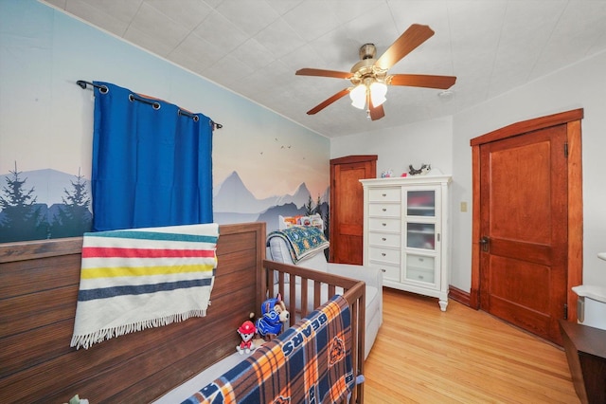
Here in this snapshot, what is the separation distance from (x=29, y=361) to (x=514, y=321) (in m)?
3.45

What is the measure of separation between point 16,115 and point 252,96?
165 cm

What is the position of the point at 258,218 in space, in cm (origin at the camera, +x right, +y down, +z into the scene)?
(-52, 19, 250)

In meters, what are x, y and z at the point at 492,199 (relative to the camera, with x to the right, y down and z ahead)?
(2.13, -0.03, 2.38)

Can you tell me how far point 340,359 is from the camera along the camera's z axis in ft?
3.11

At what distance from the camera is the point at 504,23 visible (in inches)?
52.7

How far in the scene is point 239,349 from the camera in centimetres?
129

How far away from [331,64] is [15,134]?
2037mm

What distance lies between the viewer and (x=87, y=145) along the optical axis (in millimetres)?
1365

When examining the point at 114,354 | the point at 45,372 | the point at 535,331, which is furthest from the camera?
the point at 535,331

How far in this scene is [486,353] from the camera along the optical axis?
1.75 meters

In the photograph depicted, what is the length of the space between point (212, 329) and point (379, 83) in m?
1.85

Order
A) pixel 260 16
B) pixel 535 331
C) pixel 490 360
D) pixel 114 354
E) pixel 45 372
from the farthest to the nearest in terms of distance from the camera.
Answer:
pixel 535 331 > pixel 490 360 > pixel 260 16 > pixel 114 354 > pixel 45 372

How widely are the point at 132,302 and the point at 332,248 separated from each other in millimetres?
3136

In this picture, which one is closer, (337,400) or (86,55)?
(337,400)

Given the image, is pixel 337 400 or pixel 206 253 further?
pixel 206 253

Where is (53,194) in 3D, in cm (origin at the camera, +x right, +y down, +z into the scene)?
(-148, -4, 126)

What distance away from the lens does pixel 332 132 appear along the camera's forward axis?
11.4 feet

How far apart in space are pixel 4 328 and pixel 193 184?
4.16 feet

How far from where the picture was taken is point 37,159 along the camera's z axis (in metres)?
1.21

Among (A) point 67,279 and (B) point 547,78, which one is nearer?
(A) point 67,279

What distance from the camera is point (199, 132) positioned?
183 centimetres

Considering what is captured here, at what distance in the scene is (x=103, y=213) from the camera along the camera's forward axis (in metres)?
1.37
